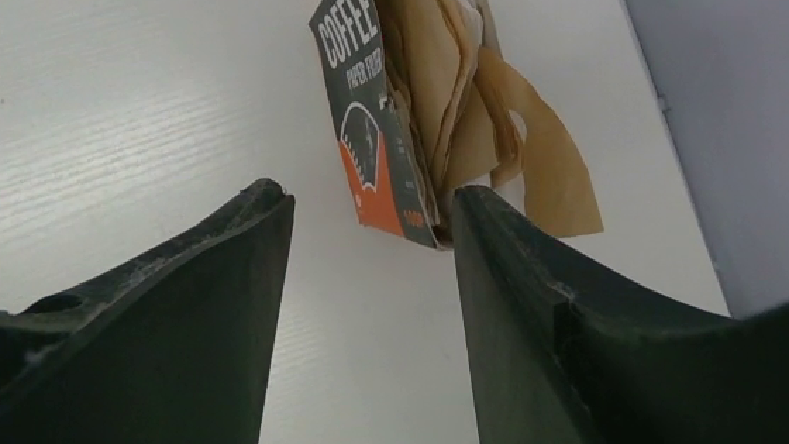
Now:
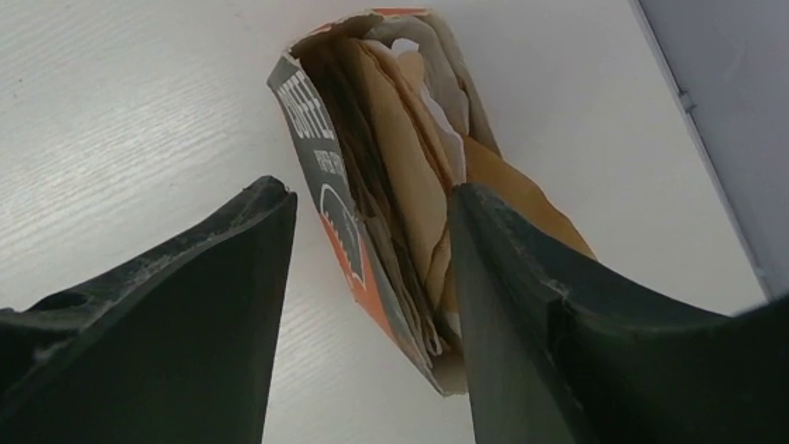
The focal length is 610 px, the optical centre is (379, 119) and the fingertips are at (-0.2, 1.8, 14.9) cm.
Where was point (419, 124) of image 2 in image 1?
[448, 14]
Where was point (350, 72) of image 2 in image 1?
out of view
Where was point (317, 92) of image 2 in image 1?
out of view
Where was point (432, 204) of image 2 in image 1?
[447, 73]
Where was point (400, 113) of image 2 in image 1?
[434, 7]
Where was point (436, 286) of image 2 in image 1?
[440, 162]
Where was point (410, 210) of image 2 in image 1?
[427, 92]
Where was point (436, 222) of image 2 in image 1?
[448, 88]
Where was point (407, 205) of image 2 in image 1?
[425, 90]
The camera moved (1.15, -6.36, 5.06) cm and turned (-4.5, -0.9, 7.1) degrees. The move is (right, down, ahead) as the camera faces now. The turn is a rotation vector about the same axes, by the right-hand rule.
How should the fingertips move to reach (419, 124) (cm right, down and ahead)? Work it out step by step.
Match in image 1: (448, 14)
Lens distortion: small
Corrected for the turn = (448, 14) rotated by (4.5, 0.9, -7.1) degrees = (442, -45)
Disparity in y = -45 - 124 = -169 px
Pixels from centre = -45 - 119 = -164 px
Depth = (focal length * move down - pixels from centre * move ahead) / disparity = (610 * (-6.36) - (-164) * 5.06) / (-169) = (-3879.6 - (-829.84)) / (-169) = -3049.76 / (-169) = 18.0 cm
Right of the camera = (x - centre x) * depth / focal length = (419 - 379) * 18.0 / 610 = 1.2 cm
Down from the camera = (y - centre y) * depth / focal length = (124 - 119) * 18.0 / 610 = 0.1 cm
Offset = (right, down, depth) - fingertips = (1.2, 0.1, 18.0) - (-0.2, 1.8, 14.9) = (1.4, -1.7, 3.1) cm
Between the fingers? no
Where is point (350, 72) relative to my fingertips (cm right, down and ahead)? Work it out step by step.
Match in image 1: out of view, so can't triangulate
Depth ≈ 20.4 cm
Right of the camera = (x - centre x) * depth / focal length = (350 - 379) * 20.4 / 610 = -1.0 cm
Down from the camera = (y - centre y) * depth / focal length = (72 - 119) * 20.4 / 610 = -1.6 cm
Offset = (right, down, depth) - fingertips = (-1.0, -1.6, 20.4) - (-0.2, 1.8, 14.9) = (-0.8, -3.4, 5.5) cm
Between the fingers? no
